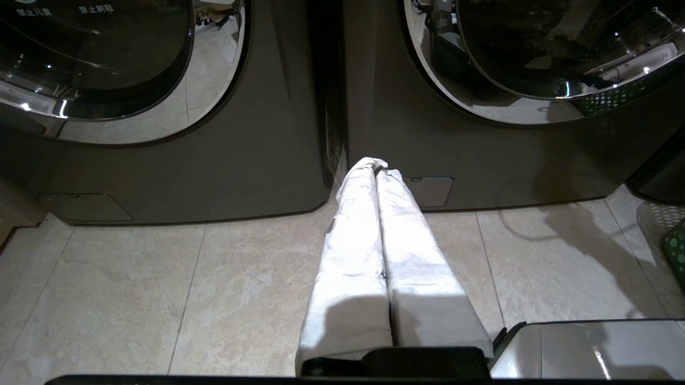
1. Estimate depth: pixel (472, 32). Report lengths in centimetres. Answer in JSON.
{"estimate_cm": 48}
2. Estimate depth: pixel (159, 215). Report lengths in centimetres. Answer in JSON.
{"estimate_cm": 81}
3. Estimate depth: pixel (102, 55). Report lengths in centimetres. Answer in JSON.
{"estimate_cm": 48}
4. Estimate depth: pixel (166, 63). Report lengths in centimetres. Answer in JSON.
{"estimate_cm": 50}
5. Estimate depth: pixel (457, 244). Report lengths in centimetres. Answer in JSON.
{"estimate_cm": 80}
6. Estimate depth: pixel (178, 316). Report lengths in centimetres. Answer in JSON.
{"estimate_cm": 73}
